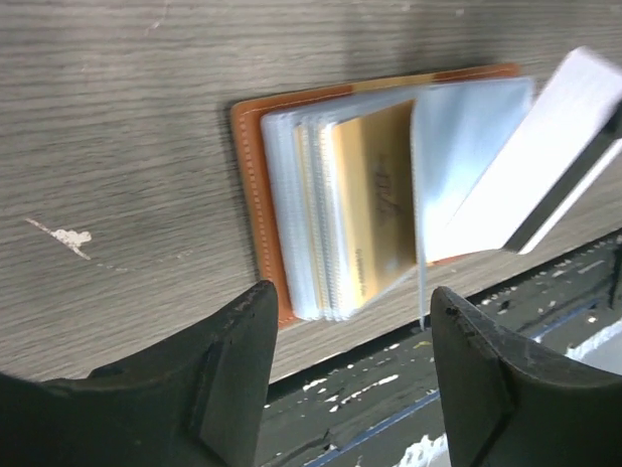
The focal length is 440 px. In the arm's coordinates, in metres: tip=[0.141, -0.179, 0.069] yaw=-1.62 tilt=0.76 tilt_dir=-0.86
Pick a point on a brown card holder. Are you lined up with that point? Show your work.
Brown card holder: pixel (248, 111)
Going straight down, the gripper lands at: (296, 252)
Offset right in the picture ≈ -0.011 m
Offset up in the picture ≈ 0.056 m
Picture right, in the arm's axes = (cos(yaw), sin(yaw)) = (cos(-1.62), sin(-1.62)) = (-0.049, -0.999)
Picture up, in the arm's axes = (-sin(yaw), cos(yaw)) = (0.999, -0.049)
Move = offset right × picture right + offset up × picture up = -0.011 × (-0.049, -0.999) + 0.056 × (0.999, -0.049) = (0.056, 0.008) m
New position = tip + move = (0.141, -0.179) + (0.056, 0.008) = (0.197, -0.171) m
Distance to move = √(0.056² + 0.008²) = 0.057 m
Lined up (within 0.02 m)? 0.057 ≥ 0.02, so no
